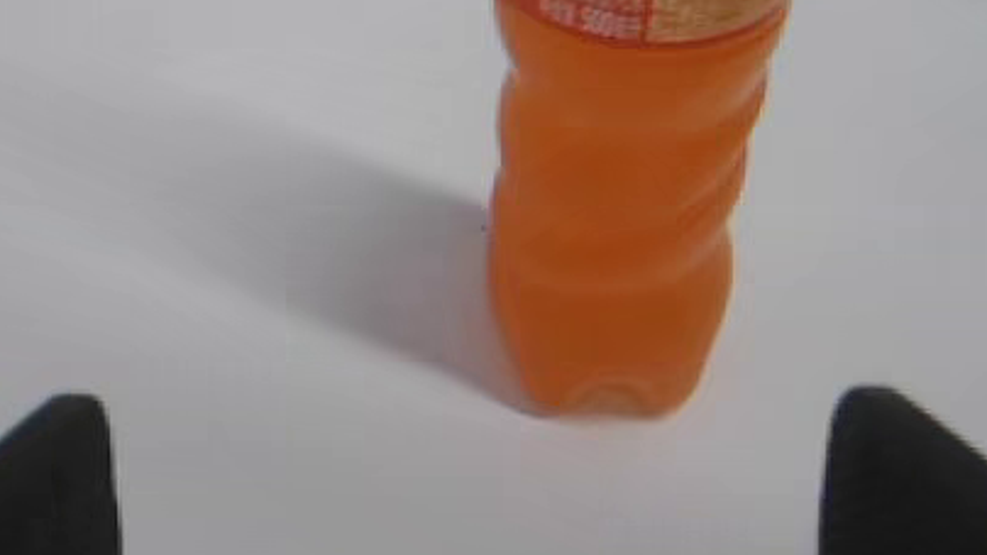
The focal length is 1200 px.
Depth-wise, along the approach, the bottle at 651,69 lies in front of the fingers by 5 inches.
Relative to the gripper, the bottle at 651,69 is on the right.
